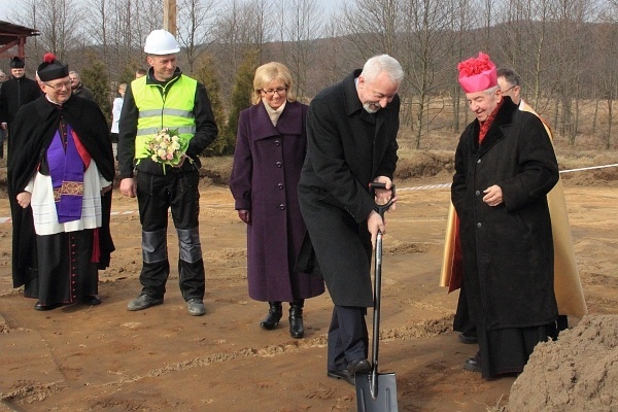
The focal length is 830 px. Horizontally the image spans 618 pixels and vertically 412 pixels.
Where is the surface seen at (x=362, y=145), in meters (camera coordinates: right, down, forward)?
(0.30, -0.34, 4.70)

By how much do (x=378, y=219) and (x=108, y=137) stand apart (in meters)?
3.21

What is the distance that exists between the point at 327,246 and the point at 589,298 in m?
3.49

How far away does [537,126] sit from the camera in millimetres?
4840

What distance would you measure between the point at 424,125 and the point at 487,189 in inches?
946

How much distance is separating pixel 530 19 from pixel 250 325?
20.5 metres

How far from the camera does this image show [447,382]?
505 centimetres

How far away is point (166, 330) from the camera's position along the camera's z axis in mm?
6211

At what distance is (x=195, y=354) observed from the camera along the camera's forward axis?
561cm

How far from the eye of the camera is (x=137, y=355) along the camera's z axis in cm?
561

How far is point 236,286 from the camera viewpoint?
7.76 metres

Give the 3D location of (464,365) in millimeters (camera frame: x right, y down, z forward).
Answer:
(999, 1026, 5336)

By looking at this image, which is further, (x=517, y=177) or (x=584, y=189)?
(x=584, y=189)

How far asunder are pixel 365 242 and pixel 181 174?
79.3 inches

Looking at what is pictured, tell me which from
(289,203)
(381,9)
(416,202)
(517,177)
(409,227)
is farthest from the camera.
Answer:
(381,9)

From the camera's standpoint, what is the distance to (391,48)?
23219mm

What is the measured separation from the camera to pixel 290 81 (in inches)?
232

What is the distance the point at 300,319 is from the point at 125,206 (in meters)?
9.46

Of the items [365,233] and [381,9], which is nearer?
[365,233]

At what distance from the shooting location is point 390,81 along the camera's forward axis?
4383mm

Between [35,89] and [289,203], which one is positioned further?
[35,89]

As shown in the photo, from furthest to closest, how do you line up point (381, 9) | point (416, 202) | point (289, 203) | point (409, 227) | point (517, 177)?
1. point (381, 9)
2. point (416, 202)
3. point (409, 227)
4. point (289, 203)
5. point (517, 177)

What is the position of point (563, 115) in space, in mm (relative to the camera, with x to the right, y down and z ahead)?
(8337, -2948, 27078)
